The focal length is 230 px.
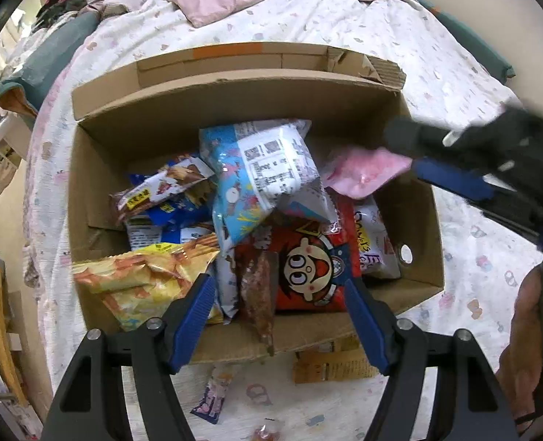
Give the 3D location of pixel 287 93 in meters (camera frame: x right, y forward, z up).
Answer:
(0.012, 0.157, 0.100)

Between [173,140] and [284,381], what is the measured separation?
260 millimetres

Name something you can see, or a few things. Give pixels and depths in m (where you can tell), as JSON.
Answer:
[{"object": "red cartoon-face packet", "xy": [310, 271], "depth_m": 0.169}, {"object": "bed", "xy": [476, 291]}, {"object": "pink pouch", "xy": [364, 169]}, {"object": "cardboard box", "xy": [240, 106], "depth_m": 0.165}]

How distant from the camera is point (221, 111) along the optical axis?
167 mm

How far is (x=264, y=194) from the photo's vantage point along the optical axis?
0.448 feet

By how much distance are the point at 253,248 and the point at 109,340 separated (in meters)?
0.136

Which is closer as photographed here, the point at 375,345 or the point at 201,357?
the point at 375,345

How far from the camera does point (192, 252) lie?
4.98 inches

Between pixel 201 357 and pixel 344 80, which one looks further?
pixel 344 80

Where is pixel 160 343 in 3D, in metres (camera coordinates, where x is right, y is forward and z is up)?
(-0.040, 0.065, -0.044)

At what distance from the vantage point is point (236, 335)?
0.483 feet

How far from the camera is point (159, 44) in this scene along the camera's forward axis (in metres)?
0.326

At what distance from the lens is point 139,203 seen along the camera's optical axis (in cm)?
14.1

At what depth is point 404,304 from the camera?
0.142m

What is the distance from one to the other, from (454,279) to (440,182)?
19.3cm

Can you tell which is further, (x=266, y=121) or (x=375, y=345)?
(x=266, y=121)

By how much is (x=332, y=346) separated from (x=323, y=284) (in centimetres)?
7.7

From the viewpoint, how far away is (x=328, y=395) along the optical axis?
0.173 metres
